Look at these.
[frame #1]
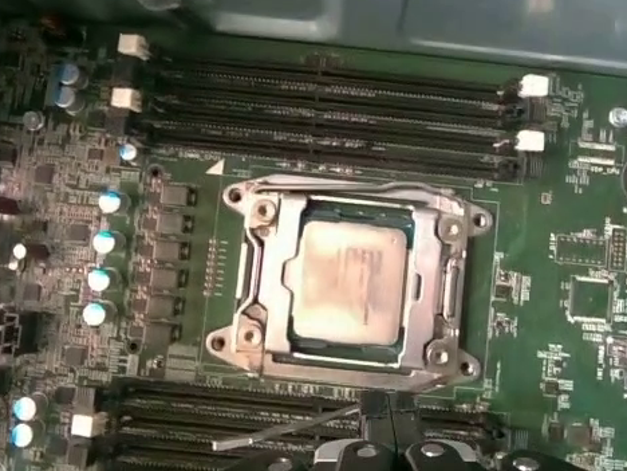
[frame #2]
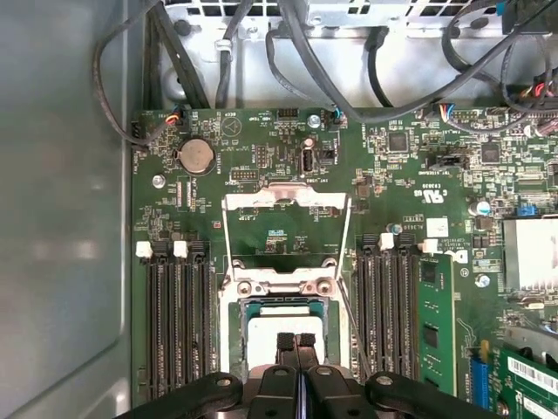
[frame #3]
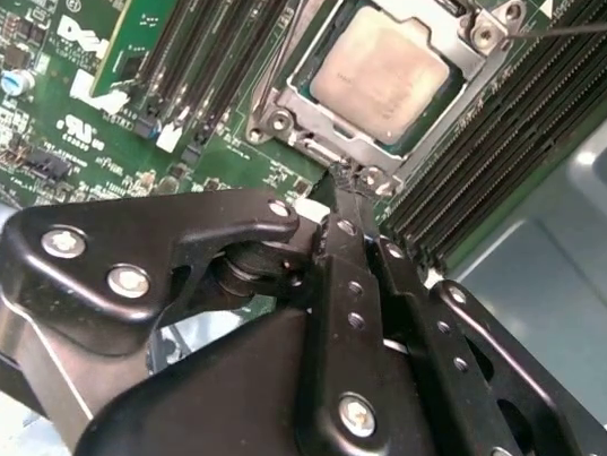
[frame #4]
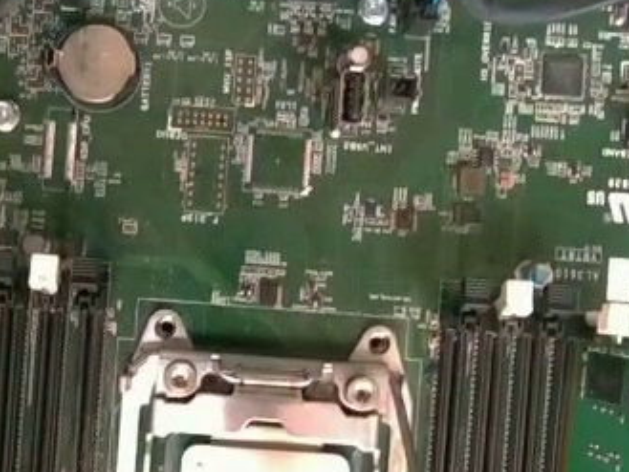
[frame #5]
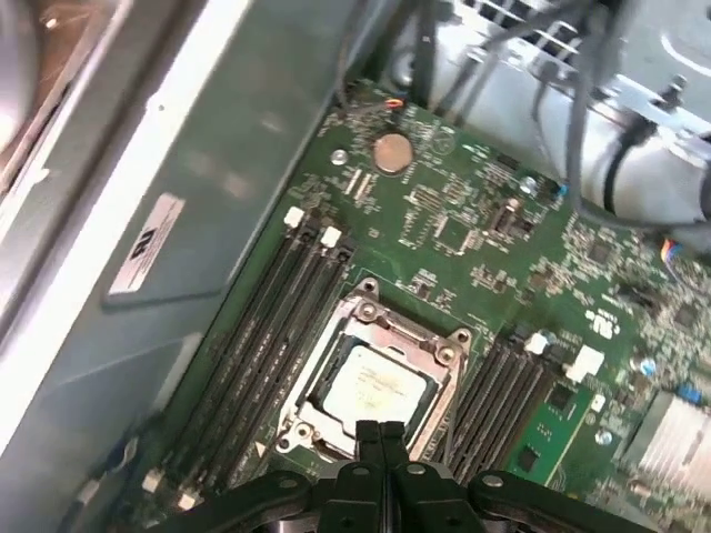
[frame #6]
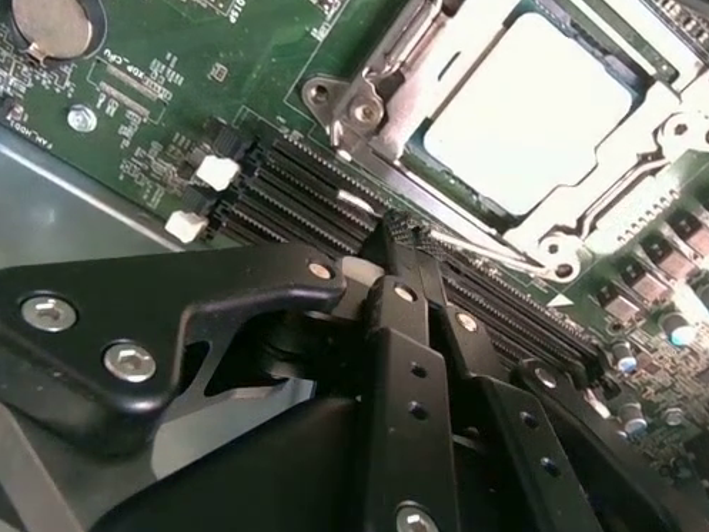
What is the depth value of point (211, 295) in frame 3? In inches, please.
4.2 inches
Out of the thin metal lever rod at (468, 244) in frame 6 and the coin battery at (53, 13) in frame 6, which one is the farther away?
The thin metal lever rod
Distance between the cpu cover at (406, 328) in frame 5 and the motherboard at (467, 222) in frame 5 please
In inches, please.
2.5 inches
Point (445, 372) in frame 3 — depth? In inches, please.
3.1 inches
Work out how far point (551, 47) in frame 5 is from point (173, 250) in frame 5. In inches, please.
8.6 inches
